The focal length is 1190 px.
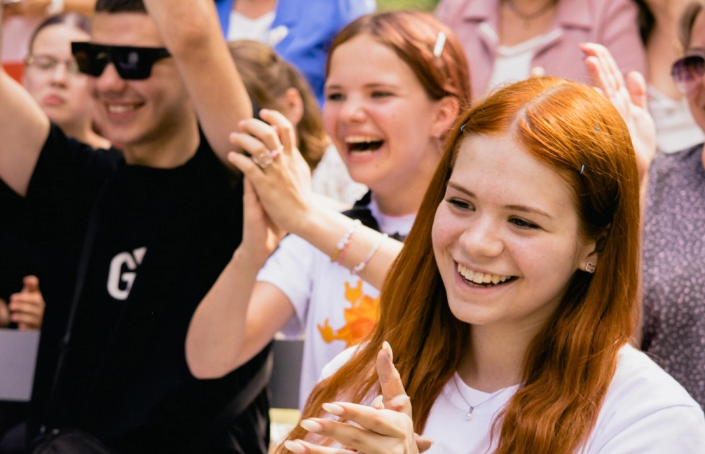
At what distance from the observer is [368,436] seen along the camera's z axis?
1.24m

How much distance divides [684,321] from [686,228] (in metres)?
0.21

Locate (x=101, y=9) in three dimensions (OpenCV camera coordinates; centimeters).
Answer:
(-59, -51, 282)

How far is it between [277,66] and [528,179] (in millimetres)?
1727

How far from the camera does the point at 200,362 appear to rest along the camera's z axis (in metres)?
2.38

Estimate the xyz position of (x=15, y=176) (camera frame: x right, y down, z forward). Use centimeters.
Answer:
(-83, -12, 292)

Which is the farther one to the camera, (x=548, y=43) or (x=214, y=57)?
(x=548, y=43)

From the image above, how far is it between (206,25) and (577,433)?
1.28m

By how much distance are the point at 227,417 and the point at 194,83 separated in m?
0.72

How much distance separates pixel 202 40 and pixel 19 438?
123 cm

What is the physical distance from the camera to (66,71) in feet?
12.7

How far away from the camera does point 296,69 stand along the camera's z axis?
11.1 feet

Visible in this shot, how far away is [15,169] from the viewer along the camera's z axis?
291 cm

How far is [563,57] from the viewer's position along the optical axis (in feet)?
12.9

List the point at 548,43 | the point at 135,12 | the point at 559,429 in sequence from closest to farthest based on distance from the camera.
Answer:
the point at 559,429 → the point at 135,12 → the point at 548,43

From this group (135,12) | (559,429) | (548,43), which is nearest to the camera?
(559,429)

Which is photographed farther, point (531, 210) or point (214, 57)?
point (214, 57)

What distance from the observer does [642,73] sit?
4.03 m

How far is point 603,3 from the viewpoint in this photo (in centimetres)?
398

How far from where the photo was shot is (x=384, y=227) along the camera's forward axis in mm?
2544

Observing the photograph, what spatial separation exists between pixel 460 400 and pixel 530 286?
0.68 ft

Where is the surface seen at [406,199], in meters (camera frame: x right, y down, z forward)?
(0.11, -0.06, 2.52)

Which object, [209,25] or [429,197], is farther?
[209,25]
